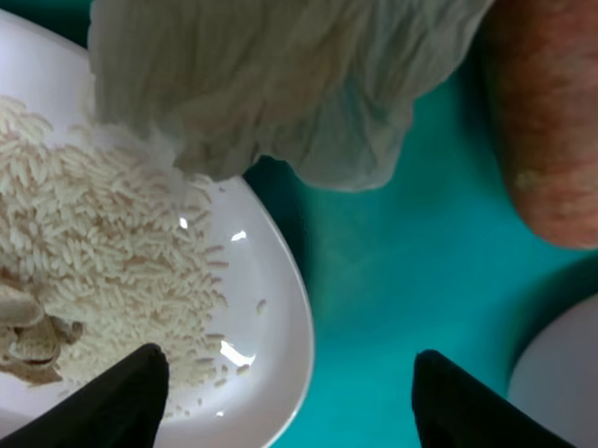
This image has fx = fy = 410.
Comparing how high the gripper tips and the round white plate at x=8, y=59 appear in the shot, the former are lower.
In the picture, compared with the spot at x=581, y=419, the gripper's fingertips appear higher.
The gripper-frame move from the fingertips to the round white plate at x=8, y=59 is 67 mm left, 64 mm up and 34 mm forward.
